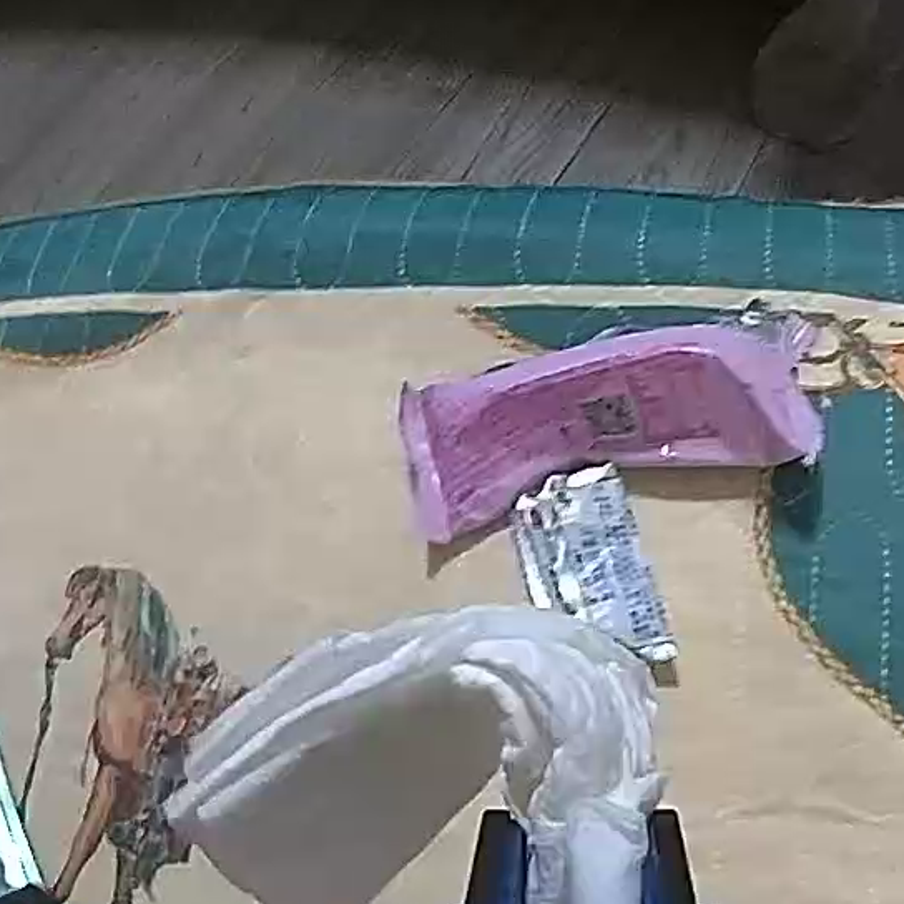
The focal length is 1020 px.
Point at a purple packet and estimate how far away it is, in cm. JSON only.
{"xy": [680, 396], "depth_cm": 26.3}
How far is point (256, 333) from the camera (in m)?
0.310
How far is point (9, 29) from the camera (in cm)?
85.2
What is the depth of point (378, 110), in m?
0.708
